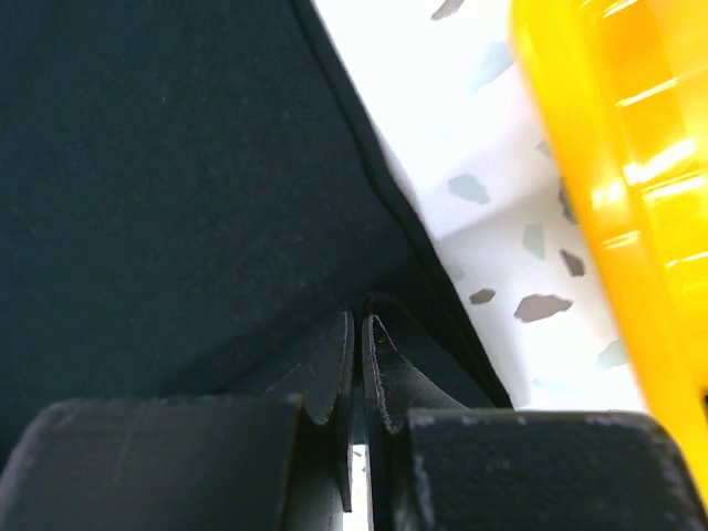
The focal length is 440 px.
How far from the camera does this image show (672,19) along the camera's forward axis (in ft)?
0.39

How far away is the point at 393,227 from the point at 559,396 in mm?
102

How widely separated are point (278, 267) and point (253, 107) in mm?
69

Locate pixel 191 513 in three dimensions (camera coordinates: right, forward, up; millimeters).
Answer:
(-12, 29, -16)

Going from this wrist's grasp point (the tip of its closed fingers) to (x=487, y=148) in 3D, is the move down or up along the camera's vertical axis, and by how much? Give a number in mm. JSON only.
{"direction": "up", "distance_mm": 61}

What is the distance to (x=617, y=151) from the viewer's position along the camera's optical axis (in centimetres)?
8.5

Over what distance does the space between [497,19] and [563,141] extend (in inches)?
2.75

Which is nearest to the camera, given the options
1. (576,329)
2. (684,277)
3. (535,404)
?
(684,277)

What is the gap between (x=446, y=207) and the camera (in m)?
0.16

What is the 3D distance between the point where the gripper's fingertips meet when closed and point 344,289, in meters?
0.05

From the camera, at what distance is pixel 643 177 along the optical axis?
13.6 centimetres

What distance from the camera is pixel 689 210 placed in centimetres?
13.6

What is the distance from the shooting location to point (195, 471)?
0.03m

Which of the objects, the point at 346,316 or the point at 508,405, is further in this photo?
the point at 508,405

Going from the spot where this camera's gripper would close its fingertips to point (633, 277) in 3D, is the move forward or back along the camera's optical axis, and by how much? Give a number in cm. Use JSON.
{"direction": "back", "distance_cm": 5.6}

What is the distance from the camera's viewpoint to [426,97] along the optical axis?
149mm

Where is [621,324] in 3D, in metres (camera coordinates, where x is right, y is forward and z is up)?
(0.059, 0.099, -0.012)

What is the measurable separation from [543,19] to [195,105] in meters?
0.14

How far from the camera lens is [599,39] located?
0.12m

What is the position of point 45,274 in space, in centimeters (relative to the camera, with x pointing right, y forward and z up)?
(-19.2, 26.0, -0.1)

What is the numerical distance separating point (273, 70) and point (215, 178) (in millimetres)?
54

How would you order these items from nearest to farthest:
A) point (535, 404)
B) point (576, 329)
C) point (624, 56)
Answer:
point (624, 56) → point (576, 329) → point (535, 404)

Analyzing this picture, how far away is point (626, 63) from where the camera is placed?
12.5cm

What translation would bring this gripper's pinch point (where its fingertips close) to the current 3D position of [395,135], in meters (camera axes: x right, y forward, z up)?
(0.013, 0.008, 0.068)

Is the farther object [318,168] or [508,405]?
[508,405]

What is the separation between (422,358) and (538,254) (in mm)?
67
